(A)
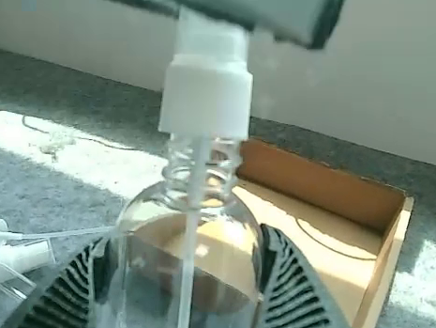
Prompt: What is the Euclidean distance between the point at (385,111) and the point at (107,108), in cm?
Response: 29.7 cm

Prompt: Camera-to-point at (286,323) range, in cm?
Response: 9.0 cm

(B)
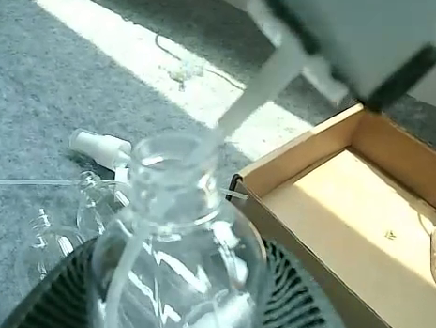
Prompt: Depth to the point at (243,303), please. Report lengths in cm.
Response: 10.5 cm

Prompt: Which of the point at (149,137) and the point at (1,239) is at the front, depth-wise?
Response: the point at (1,239)

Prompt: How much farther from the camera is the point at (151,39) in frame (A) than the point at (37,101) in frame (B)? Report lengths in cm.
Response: 15.8 cm

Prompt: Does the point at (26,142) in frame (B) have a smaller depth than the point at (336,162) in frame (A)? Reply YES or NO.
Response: YES

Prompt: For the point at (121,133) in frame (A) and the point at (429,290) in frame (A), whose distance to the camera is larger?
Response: the point at (121,133) in frame (A)

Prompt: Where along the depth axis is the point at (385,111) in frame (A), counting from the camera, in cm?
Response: 44.0 cm

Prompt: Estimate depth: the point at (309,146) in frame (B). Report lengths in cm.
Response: 31.1 cm

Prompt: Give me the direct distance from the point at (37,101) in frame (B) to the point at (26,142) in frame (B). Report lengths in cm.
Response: 4.9 cm

